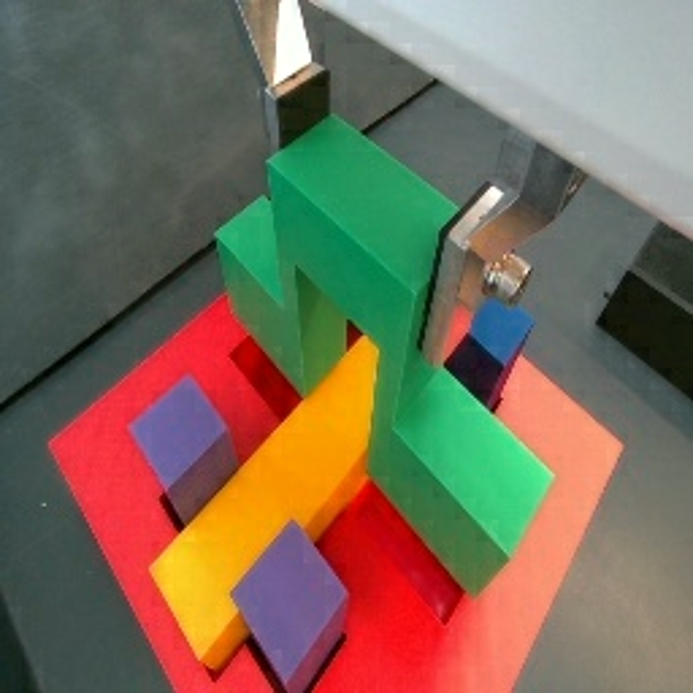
depth of the surface at (282,123)
142 mm

Where along the depth axis is the surface at (63,60), counting from the camera?
307 mm

As seen in the photo, which lies farther from the camera: the surface at (269,640) or the surface at (136,553)?
the surface at (136,553)

How far would I have to move to get from the surface at (136,553) to the surface at (282,123) in a straight line?
166 mm

How far from the surface at (521,120) is the surface at (269,640)?
137 mm

Does the camera see the surface at (412,269) from a shorter distance than the surface at (407,472)? True or false?
true

Tell me how far into the scene the surface at (521,120) sits, measured from the camera.
67 mm

